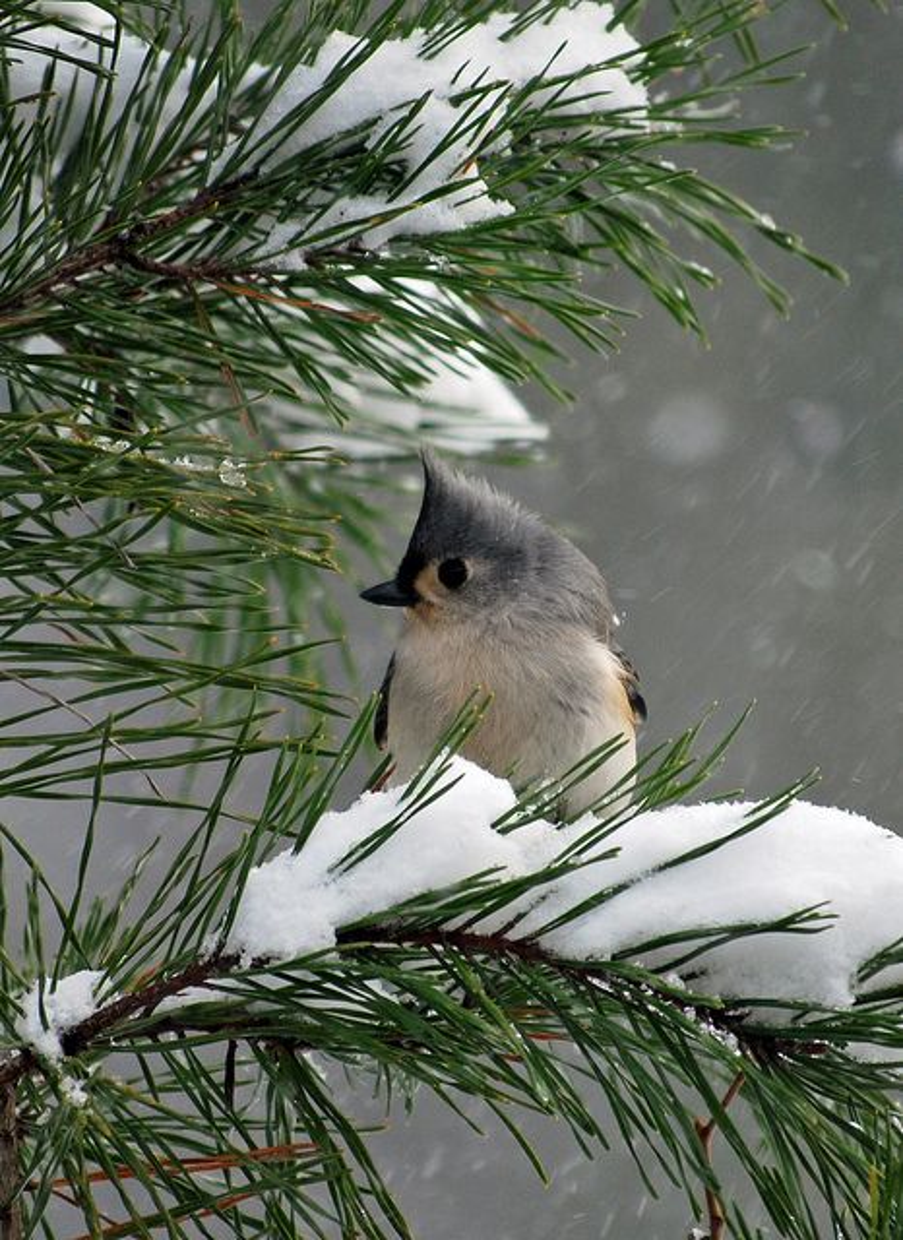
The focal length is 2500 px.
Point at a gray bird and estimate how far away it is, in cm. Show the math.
Position in the image: (504, 644)
Opposite edges: (423, 458), (582, 806)
Apparent span = sqrt((582 - 423)**2 + (806 - 458)**2) = 383 px
Real span ~ 9.5 cm
Depth = focal length * real span / apparent span = 2500 * 9.5 / 383 = 62.0 cm
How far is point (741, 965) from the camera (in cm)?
38.9
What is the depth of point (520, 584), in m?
0.640
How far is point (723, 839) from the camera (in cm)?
38.9
